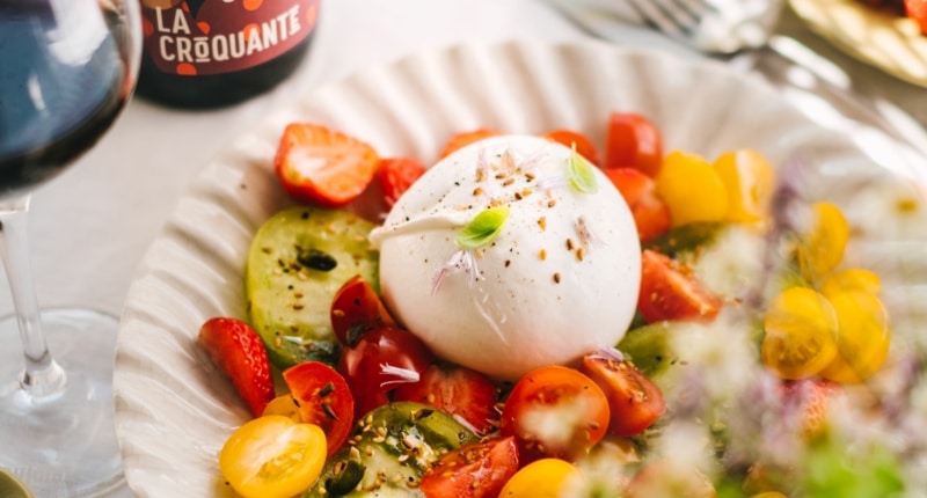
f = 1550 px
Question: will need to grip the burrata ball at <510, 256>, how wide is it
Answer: 81 mm

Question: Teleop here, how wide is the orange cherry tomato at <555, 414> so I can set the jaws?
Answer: 32 mm

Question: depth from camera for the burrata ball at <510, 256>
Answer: 476 mm

